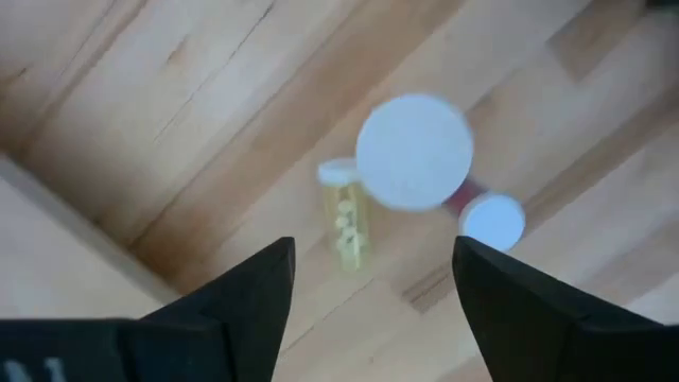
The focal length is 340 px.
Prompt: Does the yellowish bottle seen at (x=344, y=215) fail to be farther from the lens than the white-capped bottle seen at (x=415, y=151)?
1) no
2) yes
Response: 1

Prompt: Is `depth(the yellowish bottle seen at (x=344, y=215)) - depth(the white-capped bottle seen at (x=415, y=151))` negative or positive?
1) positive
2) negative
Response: 1

